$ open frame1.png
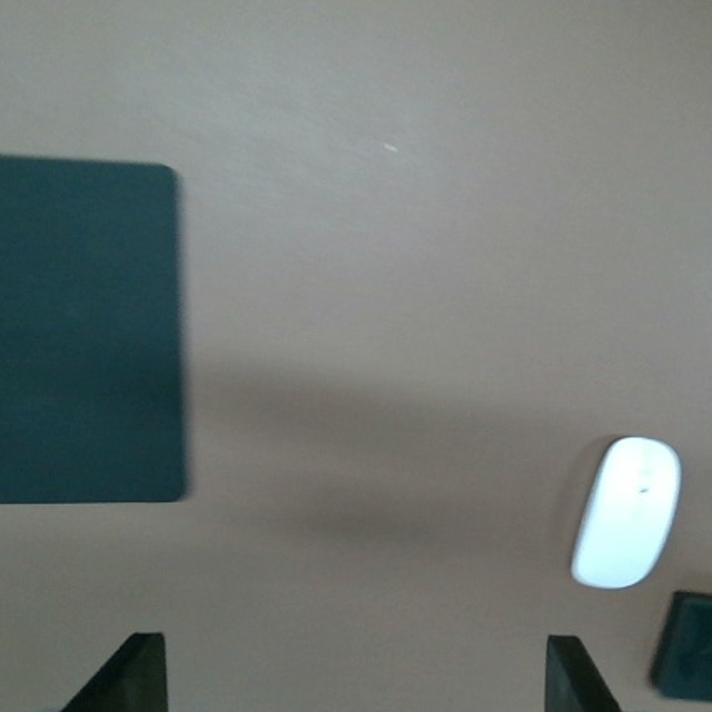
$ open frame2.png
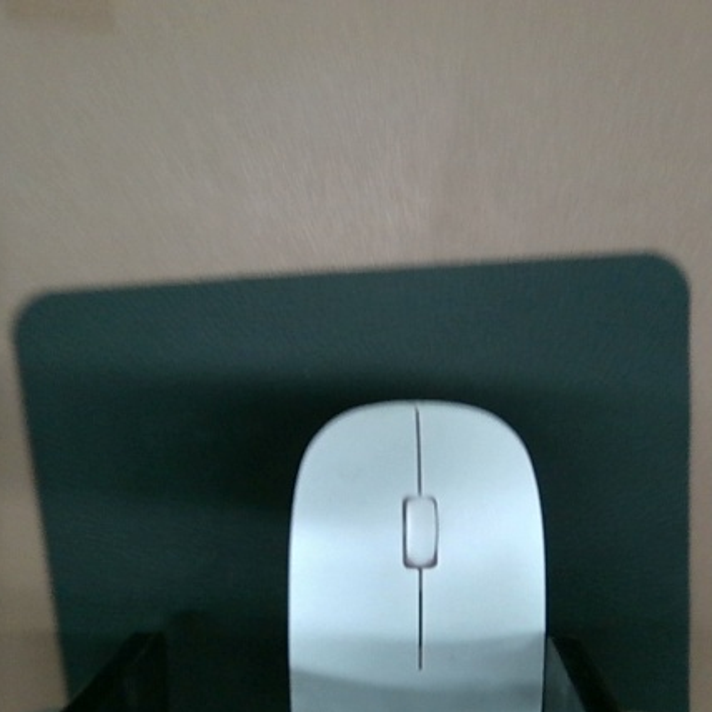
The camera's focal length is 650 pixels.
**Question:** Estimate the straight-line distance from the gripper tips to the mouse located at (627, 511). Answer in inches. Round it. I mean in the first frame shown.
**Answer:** 13 inches.

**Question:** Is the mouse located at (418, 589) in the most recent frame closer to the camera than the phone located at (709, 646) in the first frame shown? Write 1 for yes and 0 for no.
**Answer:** 1

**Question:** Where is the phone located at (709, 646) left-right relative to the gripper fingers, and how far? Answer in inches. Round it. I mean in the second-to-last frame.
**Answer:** Right: 10 inches.

